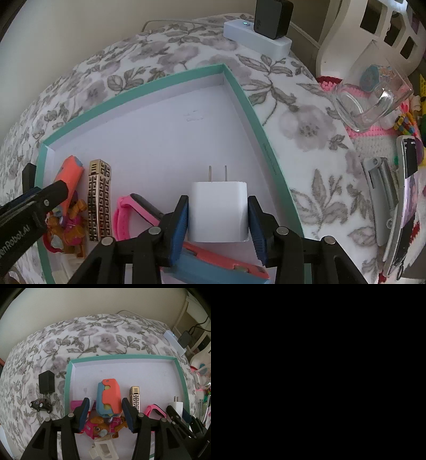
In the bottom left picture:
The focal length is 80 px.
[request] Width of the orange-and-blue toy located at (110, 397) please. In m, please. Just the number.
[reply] 0.041
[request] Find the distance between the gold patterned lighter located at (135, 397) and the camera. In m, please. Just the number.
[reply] 0.141
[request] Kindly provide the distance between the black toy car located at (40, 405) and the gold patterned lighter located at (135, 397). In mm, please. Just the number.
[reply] 202
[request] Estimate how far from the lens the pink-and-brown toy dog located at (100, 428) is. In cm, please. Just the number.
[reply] 11.4
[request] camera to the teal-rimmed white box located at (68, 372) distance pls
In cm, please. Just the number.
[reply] 16.1
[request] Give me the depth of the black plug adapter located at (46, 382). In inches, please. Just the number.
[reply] 6.2
